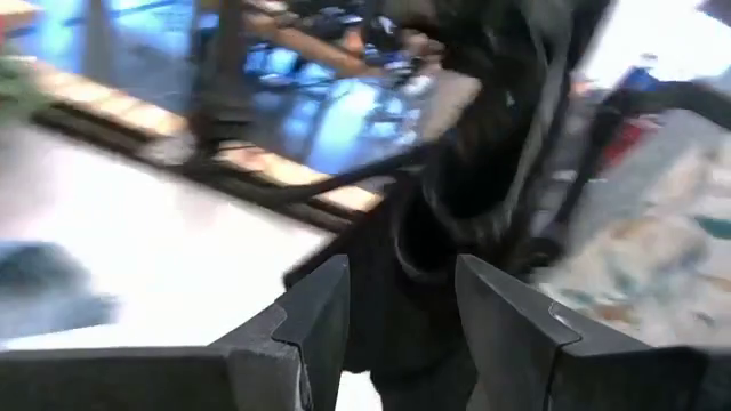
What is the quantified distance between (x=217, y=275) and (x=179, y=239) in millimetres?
86

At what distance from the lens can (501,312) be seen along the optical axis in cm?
7.6

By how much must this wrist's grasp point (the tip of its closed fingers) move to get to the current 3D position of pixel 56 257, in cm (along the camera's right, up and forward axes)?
(-38.6, -3.9, 33.0)

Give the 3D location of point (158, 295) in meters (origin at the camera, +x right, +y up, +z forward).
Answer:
(-0.266, -0.109, 0.463)

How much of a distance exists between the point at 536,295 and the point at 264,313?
0.06 meters

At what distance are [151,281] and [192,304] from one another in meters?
0.06

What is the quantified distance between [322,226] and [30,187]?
1.408ft

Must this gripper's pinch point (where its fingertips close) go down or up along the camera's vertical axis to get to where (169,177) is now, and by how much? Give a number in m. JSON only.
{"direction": "up", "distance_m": 0.074}

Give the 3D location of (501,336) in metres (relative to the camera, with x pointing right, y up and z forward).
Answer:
(0.028, -0.026, 0.076)

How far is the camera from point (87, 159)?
1.954 ft

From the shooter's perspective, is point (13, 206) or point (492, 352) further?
point (13, 206)

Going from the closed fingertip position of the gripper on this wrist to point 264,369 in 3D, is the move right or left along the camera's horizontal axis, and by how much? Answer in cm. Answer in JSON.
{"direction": "left", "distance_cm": 2.2}

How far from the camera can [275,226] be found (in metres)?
0.66

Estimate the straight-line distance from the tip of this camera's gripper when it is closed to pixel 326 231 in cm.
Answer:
59.9

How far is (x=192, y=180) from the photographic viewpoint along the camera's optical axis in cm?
66.0

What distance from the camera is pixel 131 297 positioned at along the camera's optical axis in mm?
446

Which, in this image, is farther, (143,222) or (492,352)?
(143,222)

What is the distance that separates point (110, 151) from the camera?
636 millimetres

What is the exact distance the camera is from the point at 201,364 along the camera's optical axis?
0.114ft

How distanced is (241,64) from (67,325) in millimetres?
387

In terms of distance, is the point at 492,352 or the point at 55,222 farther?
the point at 55,222

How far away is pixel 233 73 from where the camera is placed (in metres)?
0.53

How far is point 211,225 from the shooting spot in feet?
1.95

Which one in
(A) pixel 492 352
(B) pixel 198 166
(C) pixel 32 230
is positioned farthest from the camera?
(B) pixel 198 166

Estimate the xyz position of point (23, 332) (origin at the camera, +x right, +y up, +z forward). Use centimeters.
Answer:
(-33.9, -12.1, 35.9)

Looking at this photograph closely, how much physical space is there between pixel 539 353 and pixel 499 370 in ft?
0.06

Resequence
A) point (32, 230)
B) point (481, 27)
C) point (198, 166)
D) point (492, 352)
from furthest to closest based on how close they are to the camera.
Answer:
1. point (198, 166)
2. point (32, 230)
3. point (481, 27)
4. point (492, 352)
